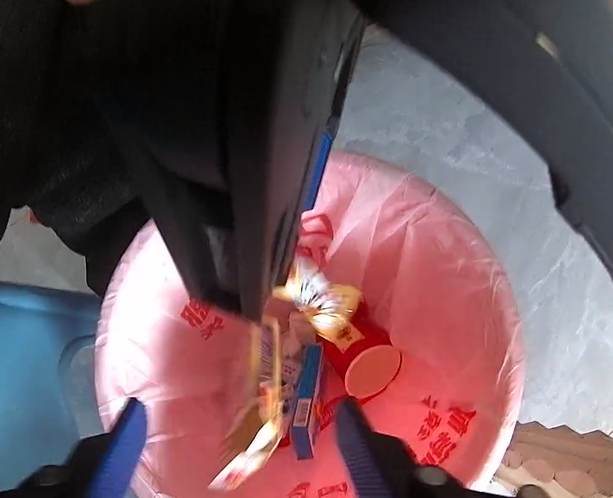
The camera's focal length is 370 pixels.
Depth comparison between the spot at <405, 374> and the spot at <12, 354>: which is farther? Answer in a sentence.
The spot at <405, 374> is the more distant one.
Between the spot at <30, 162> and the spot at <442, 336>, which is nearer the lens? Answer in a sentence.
I'd say the spot at <30, 162>.
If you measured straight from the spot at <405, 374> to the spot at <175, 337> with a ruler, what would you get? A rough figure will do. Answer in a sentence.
It's about 21 cm.
